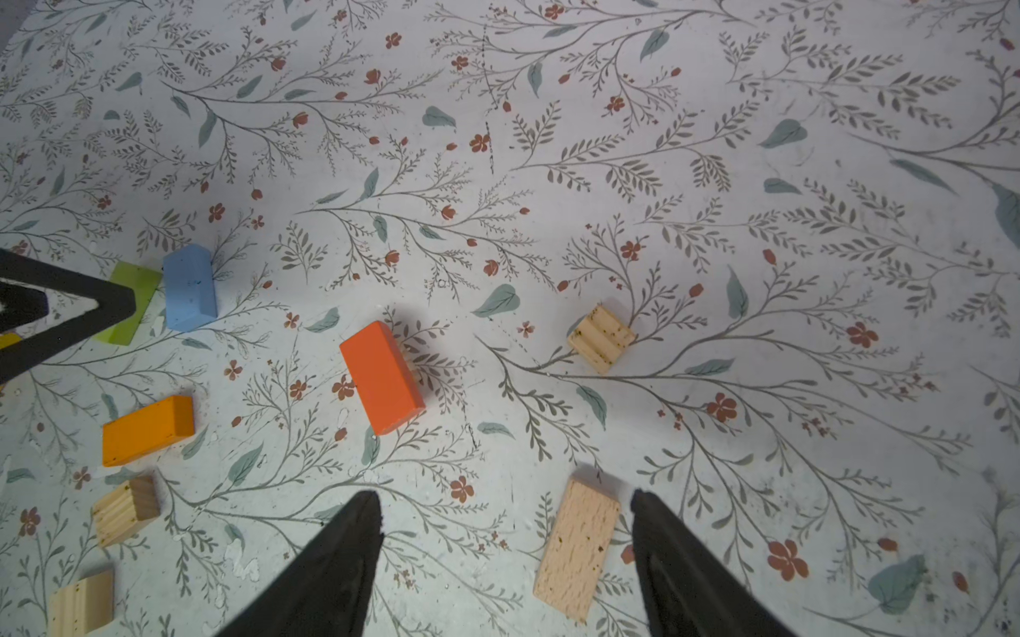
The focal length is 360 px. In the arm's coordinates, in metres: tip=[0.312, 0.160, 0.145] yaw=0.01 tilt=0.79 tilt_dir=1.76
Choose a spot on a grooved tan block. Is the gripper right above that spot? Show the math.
Grooved tan block: pixel (586, 518)
Going straight down, the gripper lands at: (542, 467)
Offset right in the image ≈ 0.024 m
Offset up in the image ≈ -0.023 m
Image right, in the arm's axes = (cos(yaw), sin(yaw)) = (cos(0.01), sin(0.01)) = (1.000, 0.010)
Image up, in the arm's axes = (-sin(yaw), cos(yaw)) = (-0.010, 1.000)
Move = offset right × image right + offset up × image up = 0.024 × (1.000, 0.010) + (-0.023) × (-0.010, 1.000) = (0.024, -0.023) m
New position = tip + move = (0.312, 0.160) + (0.024, -0.023) = (0.336, 0.137) m
Distance to move = √(0.024² + (-0.023)²) = 0.033 m
Lined up (within 0.02 m)? 0.033 ≥ 0.02, so no
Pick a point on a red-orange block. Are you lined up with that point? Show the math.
Red-orange block: pixel (380, 375)
Going straight down, the gripper lands at: (542, 467)
Offset right in the image ≈ -0.093 m
Offset up in the image ≈ 0.051 m
Image right, in the arm's axes = (cos(yaw), sin(yaw)) = (cos(0.01), sin(0.01)) = (1.000, 0.010)
Image up, in the arm's axes = (-sin(yaw), cos(yaw)) = (-0.010, 1.000)
Move = offset right × image right + offset up × image up = -0.093 × (1.000, 0.010) + 0.051 × (-0.010, 1.000) = (-0.094, 0.050) m
New position = tip + move = (0.312, 0.160) + (-0.094, 0.050) = (0.218, 0.210) m
Distance to move = √((-0.094)² + 0.050²) = 0.106 m
Lined up (within 0.02 m)? 0.106 ≥ 0.02, so no
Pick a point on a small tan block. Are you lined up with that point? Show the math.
Small tan block: pixel (90, 609)
Going straight down, the gripper lands at: (542, 467)
Offset right in the image ≈ -0.290 m
Offset up in the image ≈ -0.079 m
Image right, in the arm's axes = (cos(yaw), sin(yaw)) = (cos(0.01), sin(0.01)) = (1.000, 0.010)
Image up, in the arm's axes = (-sin(yaw), cos(yaw)) = (-0.010, 1.000)
Move = offset right × image right + offset up × image up = -0.290 × (1.000, 0.010) + (-0.079) × (-0.010, 1.000) = (-0.289, -0.082) m
New position = tip + move = (0.312, 0.160) + (-0.289, -0.082) = (0.023, 0.078) m
Distance to move = √((-0.289)² + (-0.082)²) = 0.300 m
Lined up (within 0.02 m)? 0.300 ≥ 0.02, so no
